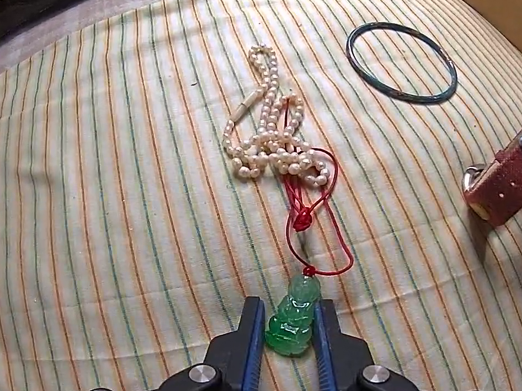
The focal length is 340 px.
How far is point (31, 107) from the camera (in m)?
0.143
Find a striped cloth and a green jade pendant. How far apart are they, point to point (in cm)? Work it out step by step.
Striped cloth: pixel (68, 236), depth ≈ 12.2 cm
Green jade pendant: pixel (289, 331), depth ≈ 11.5 cm
Offset across the image ≈ 9.8 cm
Depth offset = 12.2 − 11.5 = 0.7 cm
Straight-line distance = √(offset across the image² + depth offset²) = √(9.8² + 0.7²) = 9.8 cm
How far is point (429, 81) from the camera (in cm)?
17.3
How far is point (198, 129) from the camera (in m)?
0.147
